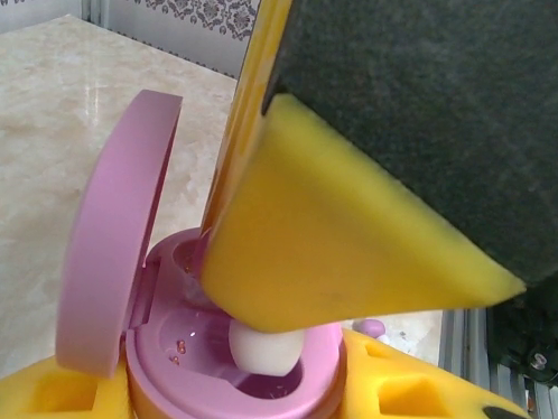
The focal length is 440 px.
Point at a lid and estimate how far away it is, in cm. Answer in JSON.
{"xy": [107, 253], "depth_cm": 5.6}
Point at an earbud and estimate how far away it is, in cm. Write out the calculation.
Location: (258, 352)
Edge pixels: (230, 344), (300, 355)
Apparent span = √((300 - 230)² + (355 - 344)²) = 71 px
Real span ≈ 1.2 cm
Distance = focal length · real span / apparent span = 440 · 1.2 / 71 = 7.4 cm
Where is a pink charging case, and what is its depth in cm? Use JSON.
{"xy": [203, 410], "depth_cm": 6.3}
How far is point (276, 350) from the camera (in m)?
0.070
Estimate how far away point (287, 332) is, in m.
0.068
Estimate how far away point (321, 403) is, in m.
0.067
